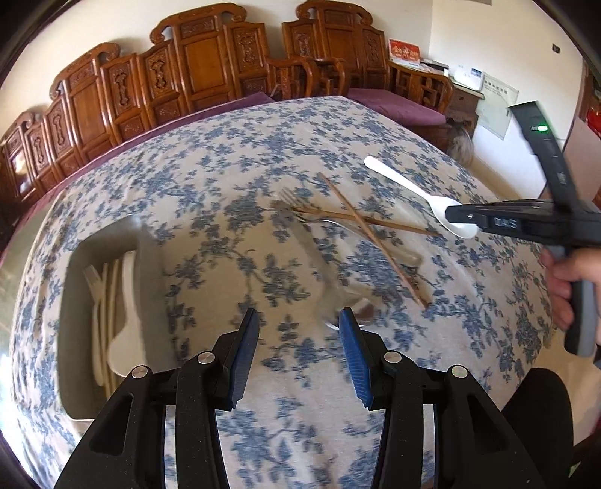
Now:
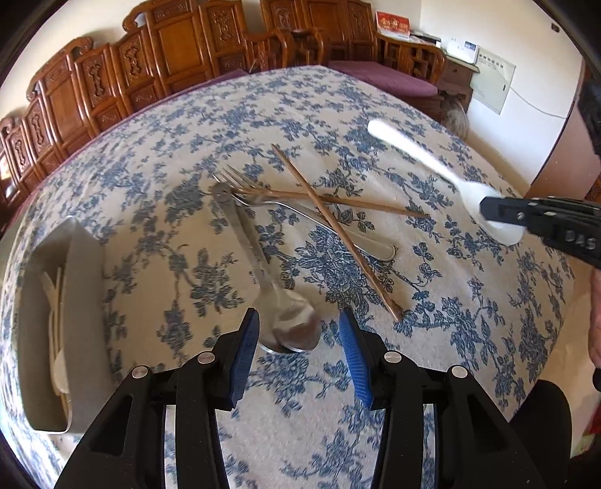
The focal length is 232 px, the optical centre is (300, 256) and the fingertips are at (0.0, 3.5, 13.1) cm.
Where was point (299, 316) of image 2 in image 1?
[355, 306]
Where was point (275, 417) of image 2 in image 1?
[340, 384]
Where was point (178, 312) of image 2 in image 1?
[251, 303]
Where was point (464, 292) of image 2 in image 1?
[470, 291]
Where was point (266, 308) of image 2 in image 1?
[329, 299]
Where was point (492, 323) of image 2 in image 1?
[493, 315]
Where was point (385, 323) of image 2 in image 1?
[415, 311]
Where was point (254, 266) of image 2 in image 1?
[318, 268]
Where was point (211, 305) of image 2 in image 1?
[282, 298]
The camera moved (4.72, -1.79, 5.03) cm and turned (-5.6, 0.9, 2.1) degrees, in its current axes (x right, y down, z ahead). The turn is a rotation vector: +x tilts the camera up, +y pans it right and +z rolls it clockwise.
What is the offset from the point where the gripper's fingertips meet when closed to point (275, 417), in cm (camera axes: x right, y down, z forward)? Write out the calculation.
Match in image 1: (340, 384)
Lens distortion: too large to triangulate
Estimated depth ≈ 11.8 cm
Right of the camera ≈ -1.5 cm
Down from the camera ≈ 10.0 cm
Offset = (right, down, depth) − fingertips = (-1.5, 10.0, 11.8) − (0.0, 3.5, 13.1) = (-1.5, 6.5, -1.3) cm
Would the fingertips close on that exact spot? no
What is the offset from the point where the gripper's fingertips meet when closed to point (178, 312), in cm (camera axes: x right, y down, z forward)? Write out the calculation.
Match in image 1: (251, 303)
Lens distortion: too large to triangulate
Estimated depth ≈ 15.5 cm
Right of the camera ≈ -9.2 cm
Down from the camera ≈ 4.2 cm
Offset = (right, down, depth) − fingertips = (-9.2, 4.2, 15.5) − (0.0, 3.5, 13.1) = (-9.2, 0.7, 2.4) cm
Would the fingertips close on that exact spot? no
